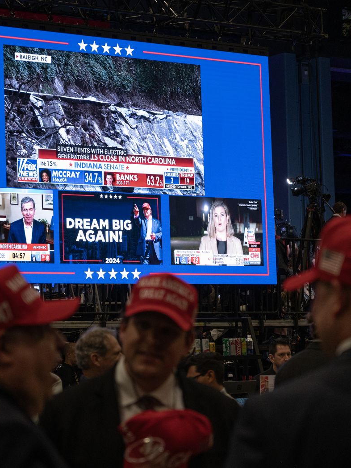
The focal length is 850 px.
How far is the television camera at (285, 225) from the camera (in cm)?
1116.4
